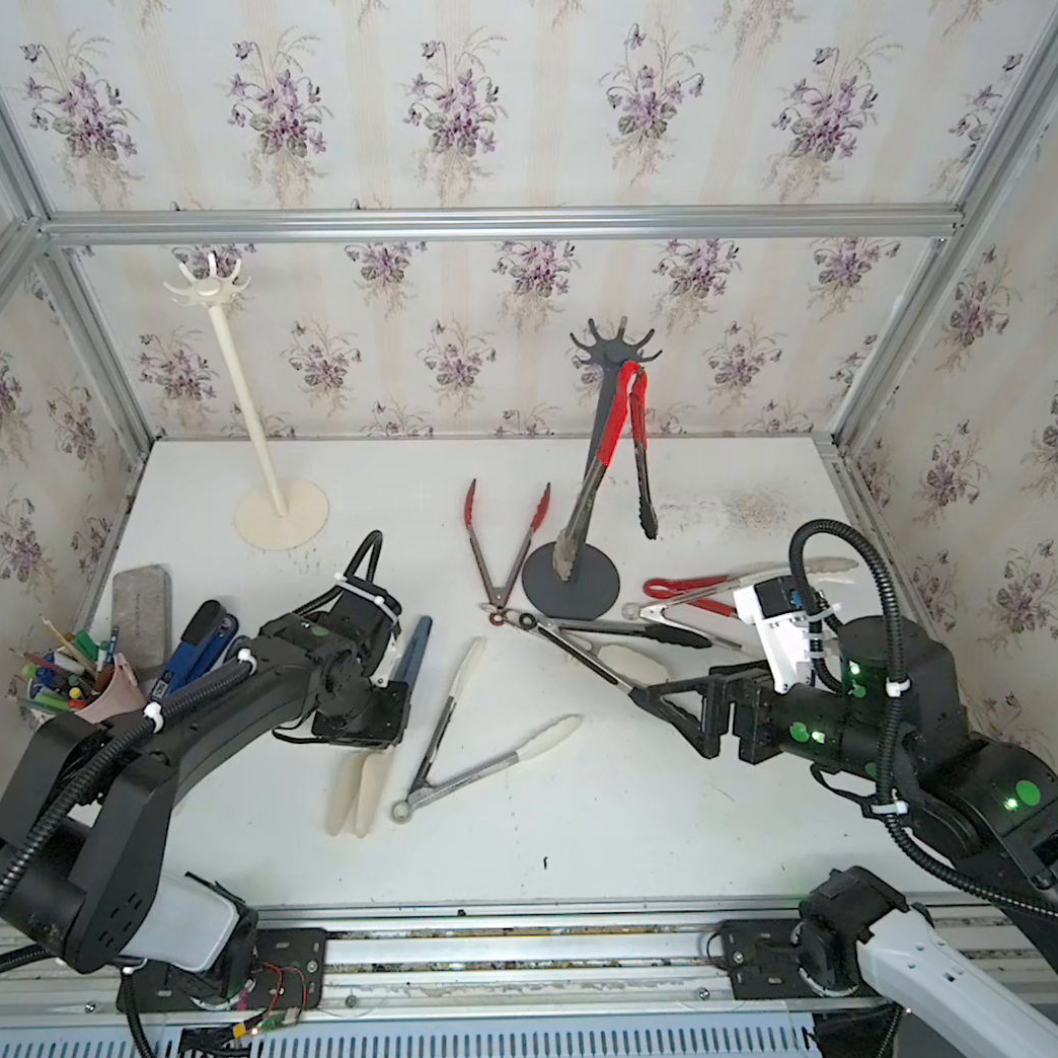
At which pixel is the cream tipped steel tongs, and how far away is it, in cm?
(422, 789), 84.5 cm
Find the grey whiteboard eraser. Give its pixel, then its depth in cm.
(140, 598), 99.6 cm
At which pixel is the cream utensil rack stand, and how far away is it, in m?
(275, 513), 1.121 m
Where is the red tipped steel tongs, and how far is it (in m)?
(497, 593), 1.025 m
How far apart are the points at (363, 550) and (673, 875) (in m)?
0.493
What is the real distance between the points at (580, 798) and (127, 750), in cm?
55.9
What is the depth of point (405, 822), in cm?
83.4
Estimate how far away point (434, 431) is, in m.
1.262
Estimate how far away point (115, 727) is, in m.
0.474
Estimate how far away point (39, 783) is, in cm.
44.8
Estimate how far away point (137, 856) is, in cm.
42.7
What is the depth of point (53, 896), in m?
0.428
